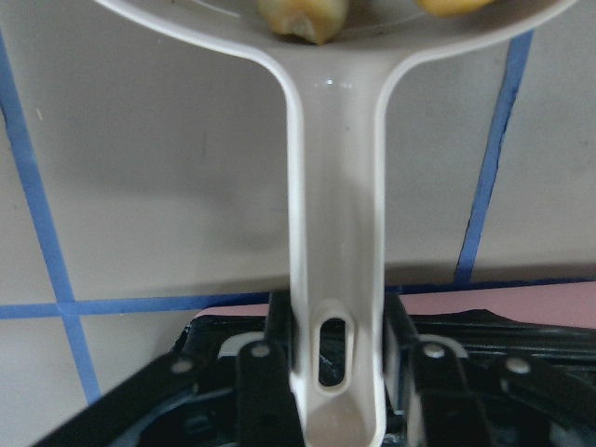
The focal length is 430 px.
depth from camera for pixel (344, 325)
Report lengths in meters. The camera is 0.160 m from pixel (344, 325).
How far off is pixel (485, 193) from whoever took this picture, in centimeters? The depth is 24.3 cm.
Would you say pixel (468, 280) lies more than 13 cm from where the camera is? yes
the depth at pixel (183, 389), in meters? Looks like 0.094 m.
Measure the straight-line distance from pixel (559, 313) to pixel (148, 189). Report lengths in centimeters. The distance is about 23.7 cm.
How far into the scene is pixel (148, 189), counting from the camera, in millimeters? Looks like 218 mm.
